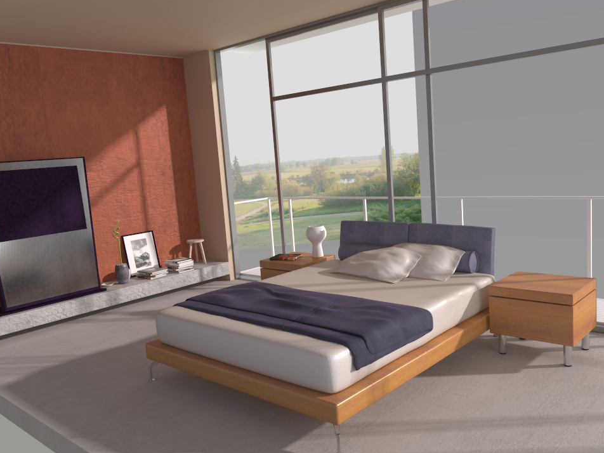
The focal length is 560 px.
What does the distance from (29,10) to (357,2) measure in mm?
3093

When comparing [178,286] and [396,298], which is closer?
[396,298]

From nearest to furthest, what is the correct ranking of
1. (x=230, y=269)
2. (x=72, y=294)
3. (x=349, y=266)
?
(x=349, y=266), (x=72, y=294), (x=230, y=269)

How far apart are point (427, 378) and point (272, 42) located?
4.98 metres

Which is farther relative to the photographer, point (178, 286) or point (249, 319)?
point (178, 286)

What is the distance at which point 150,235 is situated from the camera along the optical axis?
760 cm

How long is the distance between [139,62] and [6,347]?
390cm

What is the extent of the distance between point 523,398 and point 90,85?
19.5 ft

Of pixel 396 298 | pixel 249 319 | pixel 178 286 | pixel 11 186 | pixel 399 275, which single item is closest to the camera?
pixel 249 319

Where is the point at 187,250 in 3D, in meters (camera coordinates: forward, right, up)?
(8.08, -1.65, -0.35)

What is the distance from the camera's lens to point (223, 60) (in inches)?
941

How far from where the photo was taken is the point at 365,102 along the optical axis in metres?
24.9

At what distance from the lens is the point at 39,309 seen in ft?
19.7

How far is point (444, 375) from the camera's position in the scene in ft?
13.6

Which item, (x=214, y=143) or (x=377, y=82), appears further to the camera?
(x=214, y=143)

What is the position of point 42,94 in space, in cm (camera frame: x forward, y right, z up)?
(651, -301, 152)

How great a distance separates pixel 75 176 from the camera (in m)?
6.42

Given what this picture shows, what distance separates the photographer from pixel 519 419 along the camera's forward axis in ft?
11.3

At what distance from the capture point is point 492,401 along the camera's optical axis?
368cm

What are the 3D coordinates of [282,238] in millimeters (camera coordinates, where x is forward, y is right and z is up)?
(7287, -250, -152)

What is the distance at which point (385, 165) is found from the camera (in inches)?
1000

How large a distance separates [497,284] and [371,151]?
21.2 meters

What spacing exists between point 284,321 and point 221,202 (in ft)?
13.9
